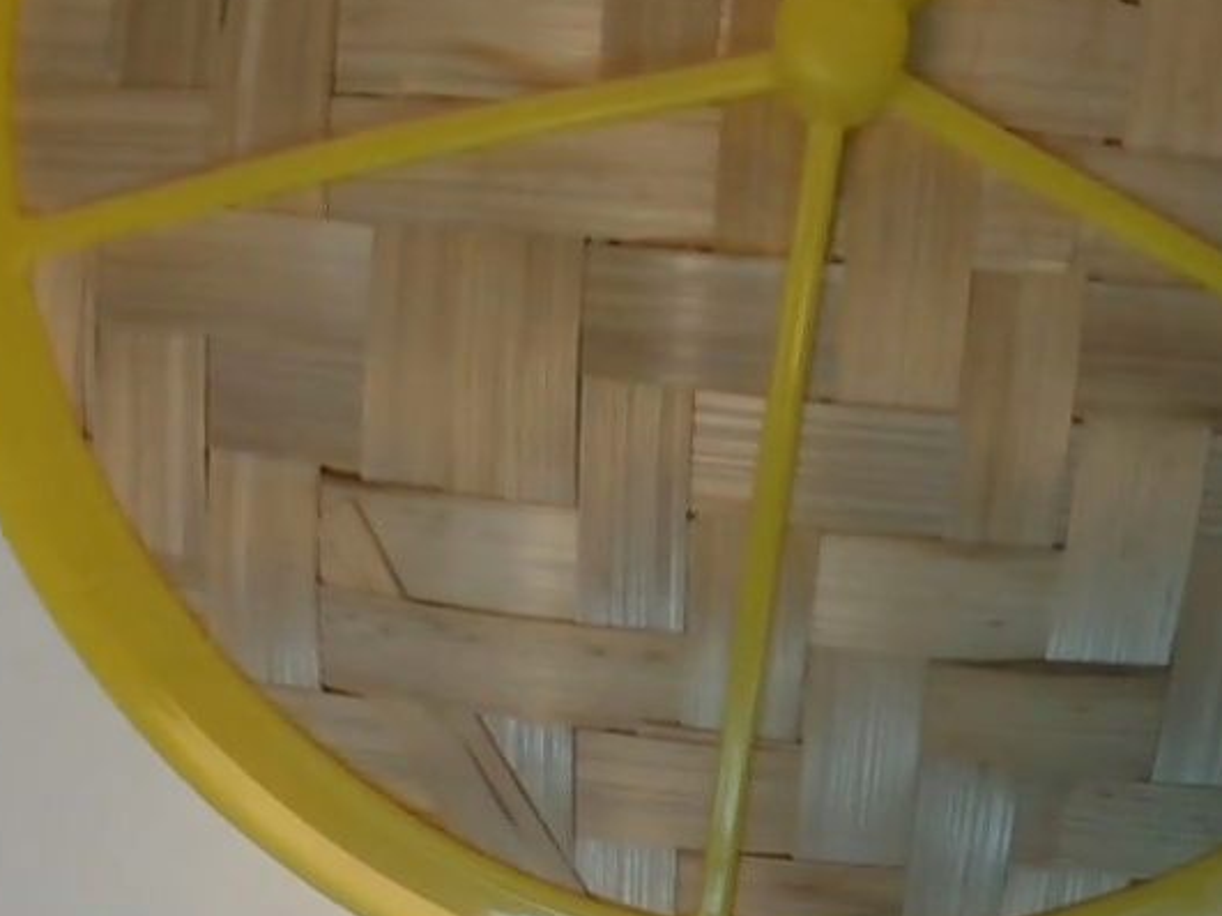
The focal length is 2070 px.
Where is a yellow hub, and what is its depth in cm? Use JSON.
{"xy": [841, 21], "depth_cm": 21.6}
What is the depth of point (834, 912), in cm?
24.4
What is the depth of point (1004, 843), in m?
0.24
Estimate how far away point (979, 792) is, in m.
0.24
